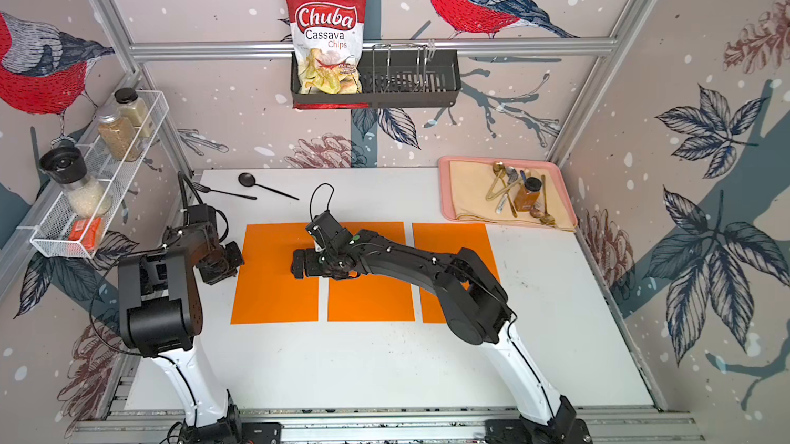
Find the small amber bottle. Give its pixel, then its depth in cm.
(526, 197), 106.9 cm
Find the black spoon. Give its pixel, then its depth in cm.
(246, 179), 118.7 cm
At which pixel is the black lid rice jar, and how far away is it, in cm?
(65, 166), 64.3 cm
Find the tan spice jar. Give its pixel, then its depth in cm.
(131, 105), 81.5 cm
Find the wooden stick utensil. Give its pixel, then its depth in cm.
(545, 211), 110.6 cm
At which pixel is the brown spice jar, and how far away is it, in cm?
(116, 133), 76.3 cm
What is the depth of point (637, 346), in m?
0.916
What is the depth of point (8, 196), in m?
0.648
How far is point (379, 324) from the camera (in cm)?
90.8
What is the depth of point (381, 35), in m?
0.966
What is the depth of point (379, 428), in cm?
77.6
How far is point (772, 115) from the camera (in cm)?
62.0
